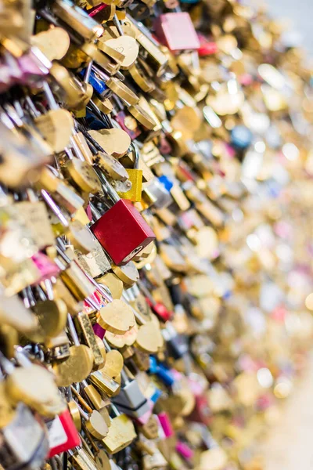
how far apart the padlock at x=121, y=228 and the blue padlock at x=96, y=83
about 10.4 centimeters
distance from camera to the padlock shackle at x=135, y=155?
about 56.4 centimeters
For the log: distance between the pink padlock at x=177, y=31 and point x=91, y=182?
about 23.9 centimeters
Camera-to-point x=202, y=367 range?
about 83.0 centimeters
Report the depth value at the silver padlock at x=131, y=398.
about 57.6 centimeters
Let me check the distance from point x=202, y=367 to the padlock shackle at x=135, y=155.
about 34.3 centimeters
Which is farther out, the pink padlock at x=177, y=31 or the padlock at x=121, y=228?
the pink padlock
Find the distance between the blue padlock at x=96, y=83 and the camera.
about 52.8 centimeters
